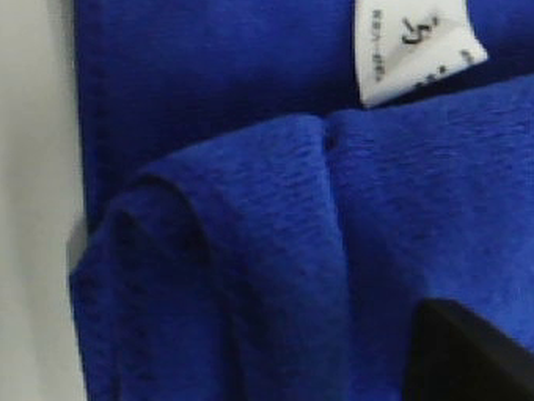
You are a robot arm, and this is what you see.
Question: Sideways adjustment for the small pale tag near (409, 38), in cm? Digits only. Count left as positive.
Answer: -5.1

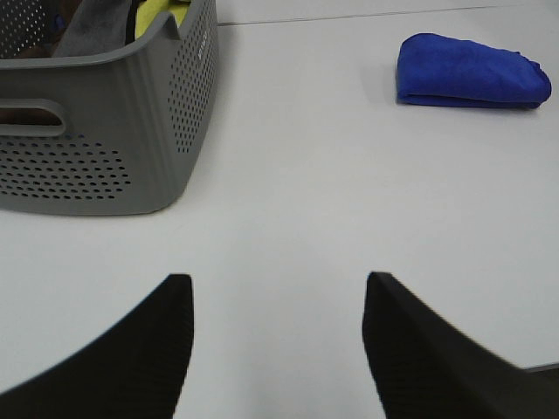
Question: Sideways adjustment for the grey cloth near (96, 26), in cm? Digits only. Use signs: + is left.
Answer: +18.1

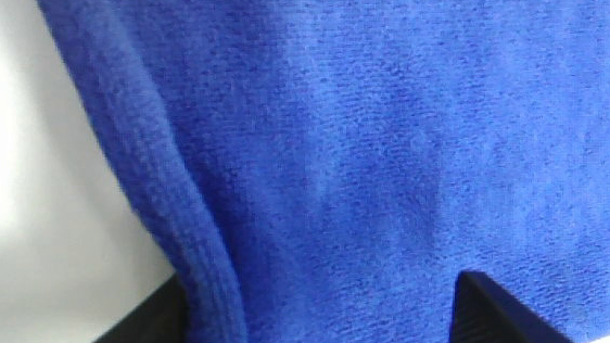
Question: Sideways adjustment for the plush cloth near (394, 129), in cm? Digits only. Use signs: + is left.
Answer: -1.8

